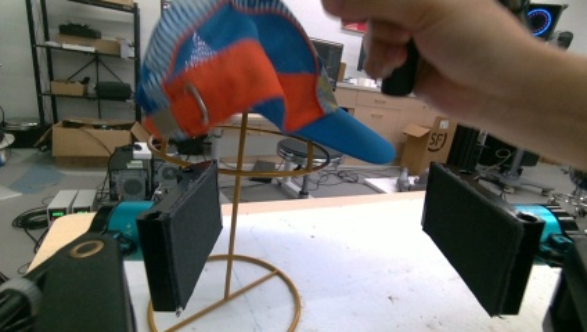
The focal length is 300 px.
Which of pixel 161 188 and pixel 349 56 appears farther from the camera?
pixel 349 56

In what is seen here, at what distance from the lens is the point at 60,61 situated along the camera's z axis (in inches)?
104.37

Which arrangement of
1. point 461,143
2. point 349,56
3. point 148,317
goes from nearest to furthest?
point 148,317
point 461,143
point 349,56

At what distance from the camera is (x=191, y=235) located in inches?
3.06

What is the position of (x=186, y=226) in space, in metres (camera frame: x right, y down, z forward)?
(-0.027, 0.015, 0.075)

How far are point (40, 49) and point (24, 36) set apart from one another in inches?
4.80

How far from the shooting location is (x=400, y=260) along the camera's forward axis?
45.5 centimetres

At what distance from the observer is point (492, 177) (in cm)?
347.0

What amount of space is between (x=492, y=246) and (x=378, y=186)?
2695 millimetres

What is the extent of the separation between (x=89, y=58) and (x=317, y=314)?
10.657ft

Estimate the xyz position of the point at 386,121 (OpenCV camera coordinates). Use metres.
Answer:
(1.008, -0.488, 3.255)

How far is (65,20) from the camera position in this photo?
255.4 centimetres

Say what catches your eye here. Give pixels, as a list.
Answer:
- wire stand (237, 208)

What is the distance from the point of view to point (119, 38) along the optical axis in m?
2.713

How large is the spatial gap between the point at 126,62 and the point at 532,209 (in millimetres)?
3338

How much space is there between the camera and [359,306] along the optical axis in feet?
1.155

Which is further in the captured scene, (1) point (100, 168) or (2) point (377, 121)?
(2) point (377, 121)

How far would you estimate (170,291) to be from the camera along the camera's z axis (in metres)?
0.070
